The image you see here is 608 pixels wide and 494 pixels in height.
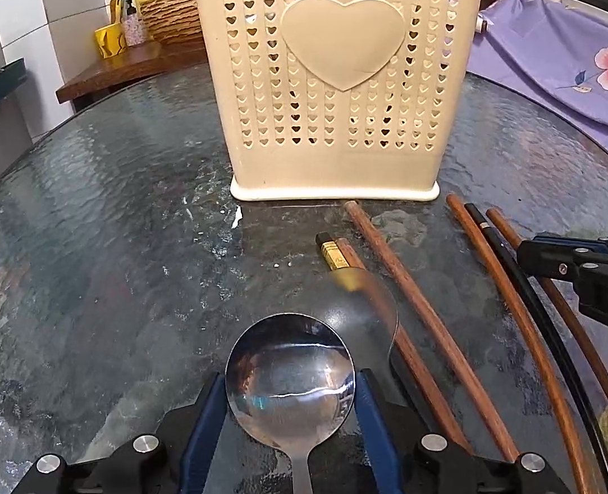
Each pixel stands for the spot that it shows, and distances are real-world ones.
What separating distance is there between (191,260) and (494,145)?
0.921 feet

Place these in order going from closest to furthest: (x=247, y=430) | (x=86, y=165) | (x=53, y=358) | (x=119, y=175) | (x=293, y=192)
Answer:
(x=247, y=430) < (x=53, y=358) < (x=293, y=192) < (x=119, y=175) < (x=86, y=165)

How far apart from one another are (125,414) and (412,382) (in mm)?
117

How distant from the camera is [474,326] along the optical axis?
142 mm

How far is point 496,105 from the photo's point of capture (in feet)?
1.22

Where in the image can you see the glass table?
(80, 260)

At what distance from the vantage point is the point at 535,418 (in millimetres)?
107

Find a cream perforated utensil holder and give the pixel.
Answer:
[338, 80]

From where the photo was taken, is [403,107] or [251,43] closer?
[251,43]

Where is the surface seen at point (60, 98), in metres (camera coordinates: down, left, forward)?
(-0.379, 0.571, 0.617)

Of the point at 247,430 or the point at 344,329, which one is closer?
the point at 247,430

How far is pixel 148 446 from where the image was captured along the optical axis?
6.6 cm

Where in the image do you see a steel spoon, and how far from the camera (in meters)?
[293, 389], 0.113 meters

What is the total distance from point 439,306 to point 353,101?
109 mm

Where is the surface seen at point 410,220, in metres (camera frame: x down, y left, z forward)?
(-0.017, -0.062, 0.196)

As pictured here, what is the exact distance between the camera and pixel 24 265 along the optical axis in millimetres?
180

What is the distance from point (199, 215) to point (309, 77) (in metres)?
0.10

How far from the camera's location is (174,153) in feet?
0.88

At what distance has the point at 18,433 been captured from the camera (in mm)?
101

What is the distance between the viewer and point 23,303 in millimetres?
156
